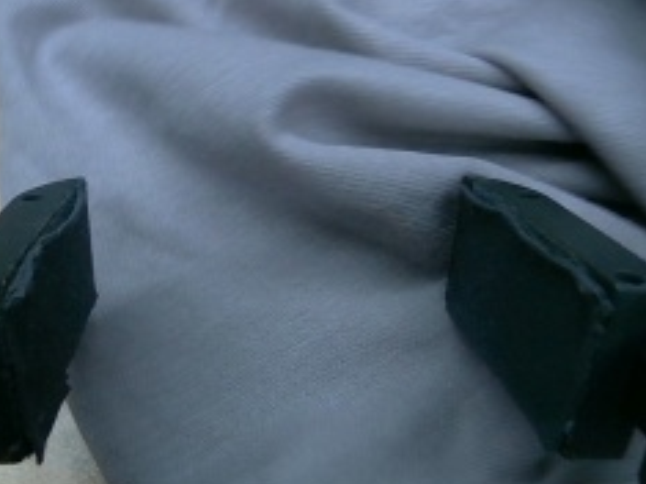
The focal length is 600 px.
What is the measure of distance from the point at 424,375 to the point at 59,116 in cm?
8.7

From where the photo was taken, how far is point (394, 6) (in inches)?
5.32

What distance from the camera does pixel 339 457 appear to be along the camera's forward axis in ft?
0.301

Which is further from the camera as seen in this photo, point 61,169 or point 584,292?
point 61,169

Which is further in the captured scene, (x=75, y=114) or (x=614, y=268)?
(x=75, y=114)

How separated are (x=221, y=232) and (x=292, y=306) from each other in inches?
0.71

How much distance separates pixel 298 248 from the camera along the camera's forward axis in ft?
0.339

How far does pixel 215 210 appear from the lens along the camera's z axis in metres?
0.105

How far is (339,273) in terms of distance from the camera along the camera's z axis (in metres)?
0.103

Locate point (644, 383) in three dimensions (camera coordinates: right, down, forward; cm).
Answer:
(3.8, 1.7, 7.7)

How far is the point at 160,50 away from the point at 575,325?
0.091 m

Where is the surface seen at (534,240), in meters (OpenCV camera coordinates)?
(0.028, 0.000, 0.087)

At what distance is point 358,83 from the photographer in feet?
0.370

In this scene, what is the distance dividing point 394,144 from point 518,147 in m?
0.023

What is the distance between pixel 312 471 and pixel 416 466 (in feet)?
0.052

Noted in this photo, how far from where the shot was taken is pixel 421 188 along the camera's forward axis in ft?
0.338

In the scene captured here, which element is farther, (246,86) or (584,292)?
(246,86)

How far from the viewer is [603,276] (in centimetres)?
7.7

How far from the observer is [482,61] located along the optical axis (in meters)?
0.122

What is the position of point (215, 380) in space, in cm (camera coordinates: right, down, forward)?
(-1.7, 2.2, 9.4)
